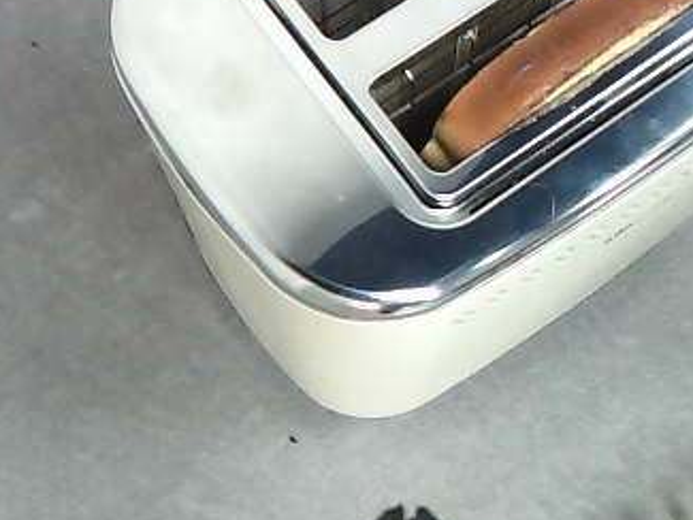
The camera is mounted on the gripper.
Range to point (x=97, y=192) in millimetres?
roughly 485mm
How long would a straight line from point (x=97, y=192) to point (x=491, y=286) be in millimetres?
roughly 262mm
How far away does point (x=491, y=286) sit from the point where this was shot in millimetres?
roughly 285mm
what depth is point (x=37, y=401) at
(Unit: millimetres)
roughly 449mm
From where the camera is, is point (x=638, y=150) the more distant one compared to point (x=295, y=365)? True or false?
false
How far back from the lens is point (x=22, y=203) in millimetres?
roughly 483mm
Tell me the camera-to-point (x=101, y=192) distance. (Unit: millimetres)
roughly 485mm
